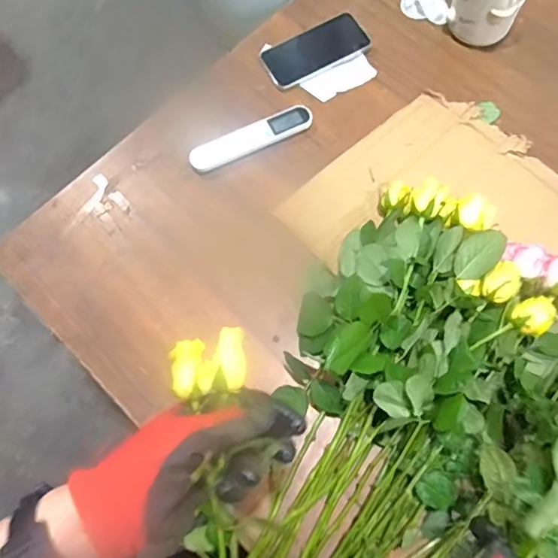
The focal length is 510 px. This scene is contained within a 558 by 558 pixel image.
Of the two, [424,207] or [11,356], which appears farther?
[11,356]

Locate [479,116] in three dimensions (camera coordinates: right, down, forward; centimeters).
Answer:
(28.6, -23.3, 73.0)

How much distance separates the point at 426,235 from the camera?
1.945 feet

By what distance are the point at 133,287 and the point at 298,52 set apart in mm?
439

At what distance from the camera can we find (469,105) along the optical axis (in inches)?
29.13

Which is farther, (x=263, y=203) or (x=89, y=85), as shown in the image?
(x=89, y=85)

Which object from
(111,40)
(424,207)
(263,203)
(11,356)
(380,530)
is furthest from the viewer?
(111,40)

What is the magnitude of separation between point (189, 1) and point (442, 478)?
157.5cm

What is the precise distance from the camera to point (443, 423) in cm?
49.0

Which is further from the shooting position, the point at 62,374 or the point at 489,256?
the point at 62,374

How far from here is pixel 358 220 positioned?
663 mm

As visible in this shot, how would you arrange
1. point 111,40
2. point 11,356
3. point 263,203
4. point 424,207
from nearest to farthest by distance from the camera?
point 424,207
point 263,203
point 11,356
point 111,40

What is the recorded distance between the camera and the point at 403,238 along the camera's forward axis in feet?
1.858

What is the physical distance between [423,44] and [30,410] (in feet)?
3.982

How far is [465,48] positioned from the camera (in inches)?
31.26

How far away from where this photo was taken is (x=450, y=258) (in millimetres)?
591

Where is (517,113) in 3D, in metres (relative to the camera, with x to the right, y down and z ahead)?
(0.348, -0.241, 0.744)

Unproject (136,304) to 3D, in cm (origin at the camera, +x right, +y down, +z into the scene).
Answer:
(-18.0, 3.2, 64.6)

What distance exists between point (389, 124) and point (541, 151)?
215mm

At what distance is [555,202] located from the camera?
2.185 ft

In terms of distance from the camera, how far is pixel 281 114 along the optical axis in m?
0.724

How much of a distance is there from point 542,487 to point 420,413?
13.3 cm

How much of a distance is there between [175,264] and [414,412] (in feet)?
1.137
